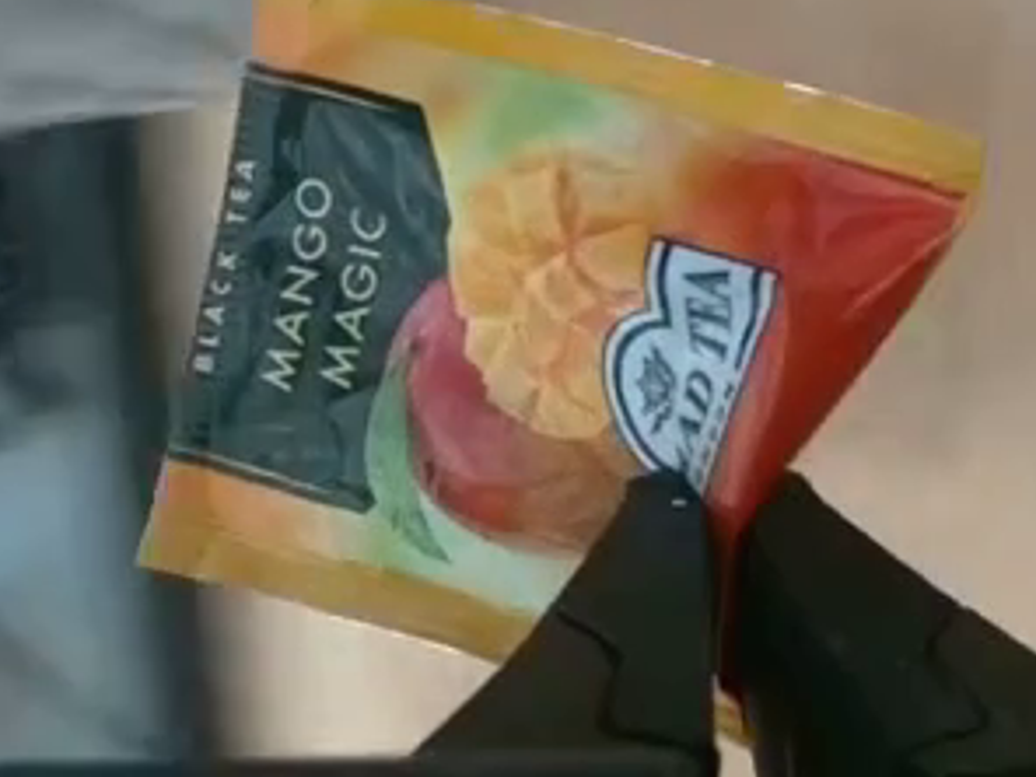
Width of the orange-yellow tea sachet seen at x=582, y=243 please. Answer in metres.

0.06 metres.

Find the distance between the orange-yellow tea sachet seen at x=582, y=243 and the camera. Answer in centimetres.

10 centimetres.

